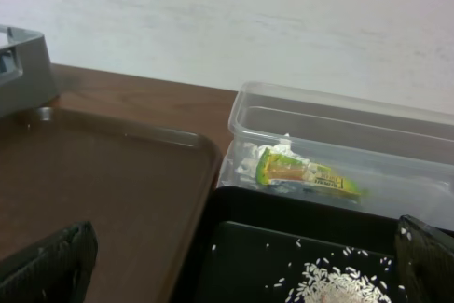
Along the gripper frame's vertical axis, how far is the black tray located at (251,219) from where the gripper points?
139 mm down.
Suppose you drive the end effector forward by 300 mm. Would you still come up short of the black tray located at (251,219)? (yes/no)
No.
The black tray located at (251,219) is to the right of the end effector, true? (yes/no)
Yes.
